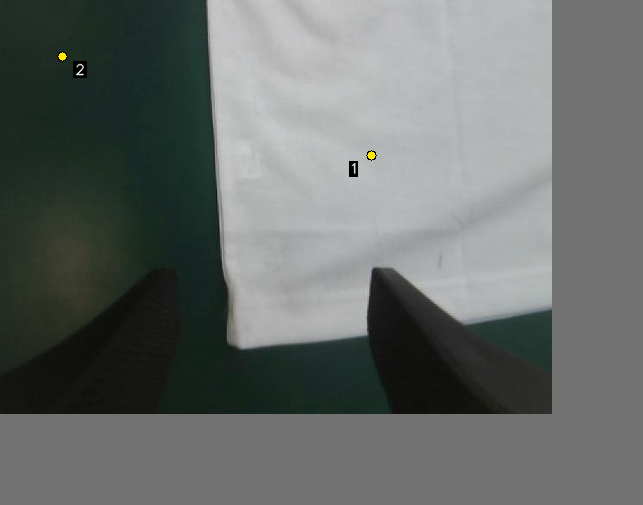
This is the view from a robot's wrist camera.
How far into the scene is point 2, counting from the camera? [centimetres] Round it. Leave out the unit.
22

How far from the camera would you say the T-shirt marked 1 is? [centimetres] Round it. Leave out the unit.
22

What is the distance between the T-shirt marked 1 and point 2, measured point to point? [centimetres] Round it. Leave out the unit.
17

